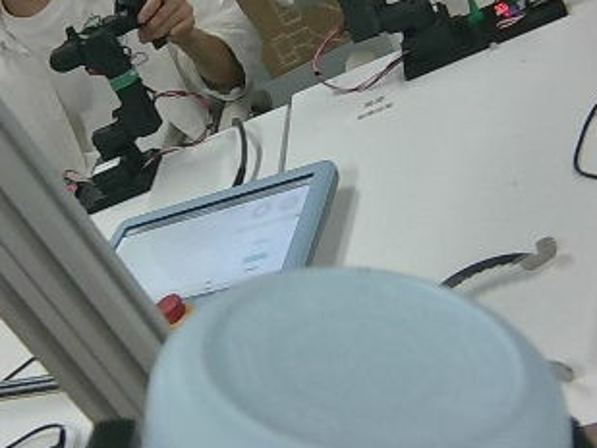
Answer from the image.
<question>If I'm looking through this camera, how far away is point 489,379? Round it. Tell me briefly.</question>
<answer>From where the picture was taken, point 489,379 is about 0.13 metres away.</answer>
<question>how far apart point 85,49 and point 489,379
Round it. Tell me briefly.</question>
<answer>Measured point to point, point 85,49 and point 489,379 are 1.12 metres apart.</answer>
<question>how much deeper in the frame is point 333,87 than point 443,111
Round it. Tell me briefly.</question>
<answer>In this image, point 333,87 is behind point 443,111 by roughly 0.17 metres.</answer>
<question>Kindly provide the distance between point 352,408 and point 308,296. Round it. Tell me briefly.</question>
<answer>The straight-line distance between point 352,408 and point 308,296 is 0.03 metres.</answer>
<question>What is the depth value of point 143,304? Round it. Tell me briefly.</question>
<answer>The z-distance from the camera to point 143,304 is 0.47 metres.</answer>
